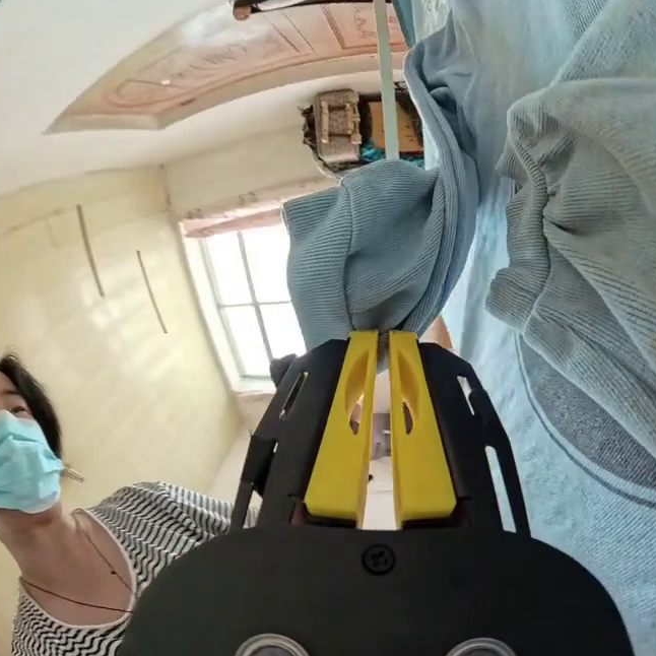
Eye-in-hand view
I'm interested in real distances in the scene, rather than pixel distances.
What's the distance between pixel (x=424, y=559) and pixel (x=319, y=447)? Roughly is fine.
Around 4 cm

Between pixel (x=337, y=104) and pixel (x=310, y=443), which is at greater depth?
Pixel (x=337, y=104)

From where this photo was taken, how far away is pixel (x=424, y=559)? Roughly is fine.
Around 4 cm

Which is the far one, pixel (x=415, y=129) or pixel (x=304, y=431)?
Pixel (x=415, y=129)

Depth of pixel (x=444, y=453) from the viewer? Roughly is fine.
Around 7 cm

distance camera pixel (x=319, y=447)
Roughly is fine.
Around 7 cm

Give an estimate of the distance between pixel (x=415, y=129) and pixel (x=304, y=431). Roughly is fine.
Around 236 cm

